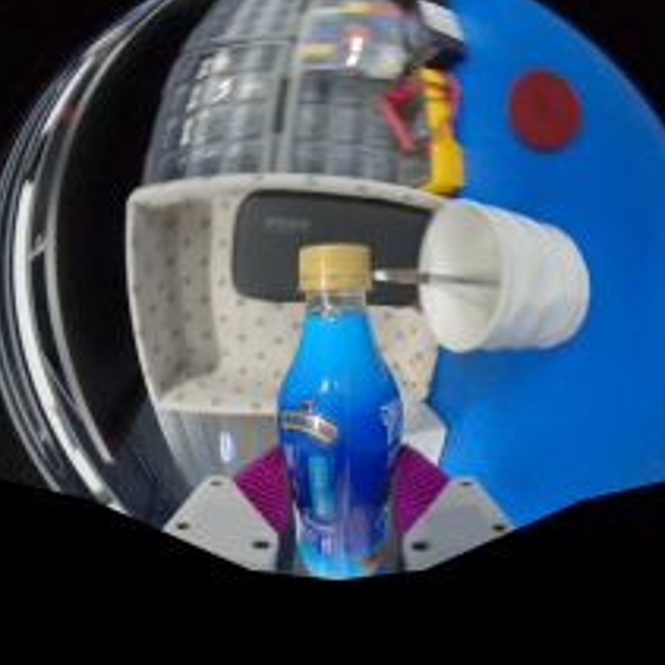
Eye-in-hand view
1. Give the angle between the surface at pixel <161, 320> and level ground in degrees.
approx. 10 degrees
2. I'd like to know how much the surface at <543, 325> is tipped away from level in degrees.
approx. 87 degrees
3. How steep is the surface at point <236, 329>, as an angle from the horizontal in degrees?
approx. 90 degrees
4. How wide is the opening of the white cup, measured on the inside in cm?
approx. 7.6 centimetres
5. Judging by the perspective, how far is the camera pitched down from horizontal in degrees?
approx. 11 degrees
